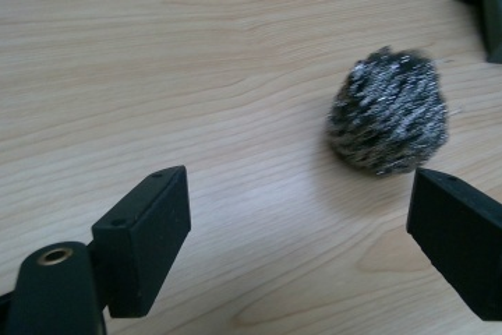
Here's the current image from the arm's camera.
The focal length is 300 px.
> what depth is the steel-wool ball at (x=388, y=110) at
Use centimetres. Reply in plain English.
The steel-wool ball at (x=388, y=110) lies at roughly 13.8 centimetres from the camera.
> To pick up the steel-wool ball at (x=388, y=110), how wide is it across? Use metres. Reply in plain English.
The steel-wool ball at (x=388, y=110) measures 0.054 metres across.
